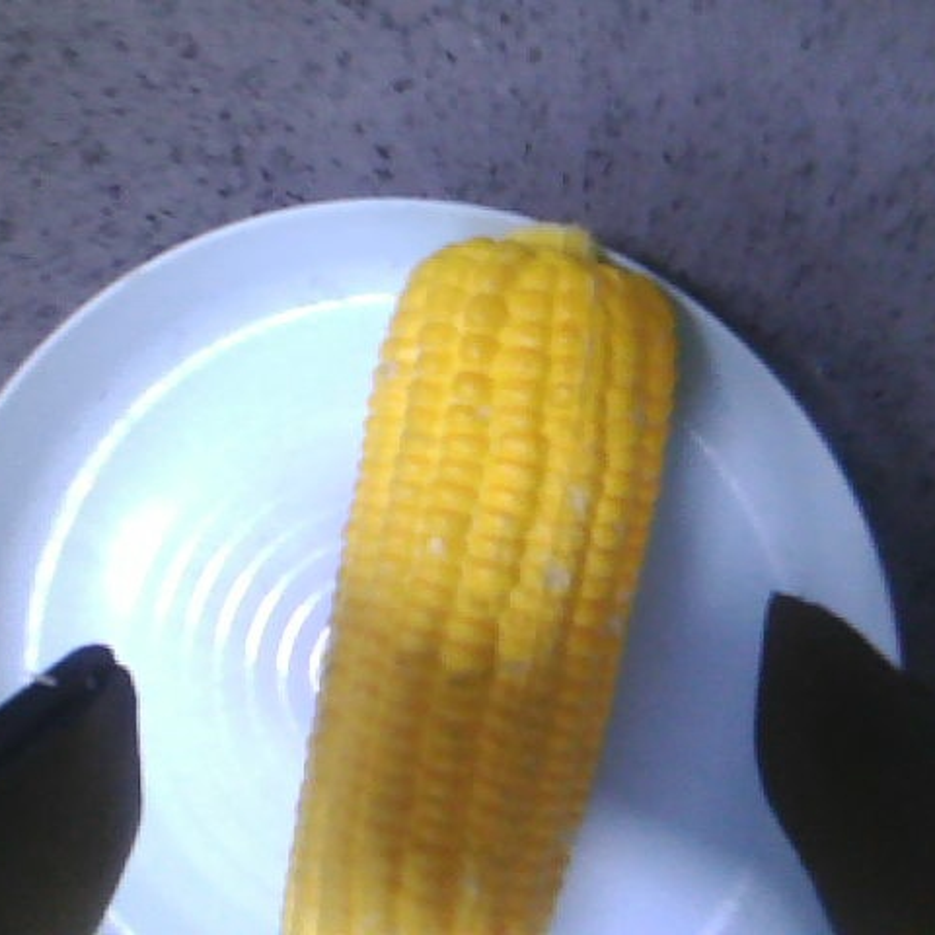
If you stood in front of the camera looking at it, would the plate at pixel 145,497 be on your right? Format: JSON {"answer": "yes"}
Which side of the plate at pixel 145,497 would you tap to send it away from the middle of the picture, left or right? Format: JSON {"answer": "right"}
